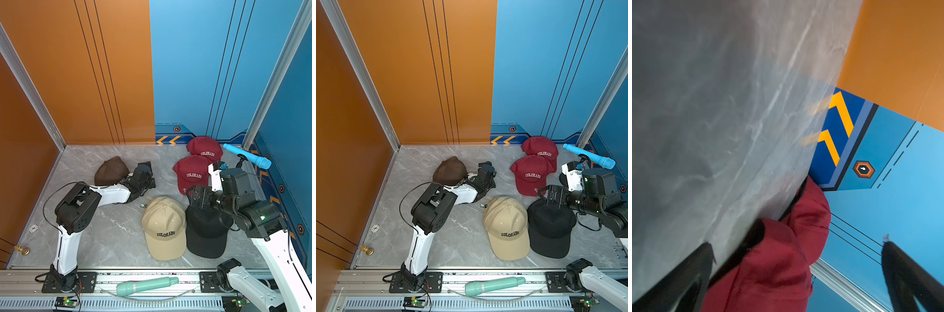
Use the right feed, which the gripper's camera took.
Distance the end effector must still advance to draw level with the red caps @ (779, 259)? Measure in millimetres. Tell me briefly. Close to 78 millimeters.
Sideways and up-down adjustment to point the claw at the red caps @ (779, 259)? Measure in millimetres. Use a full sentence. The offset is 25 millimeters to the left and 124 millimeters down.
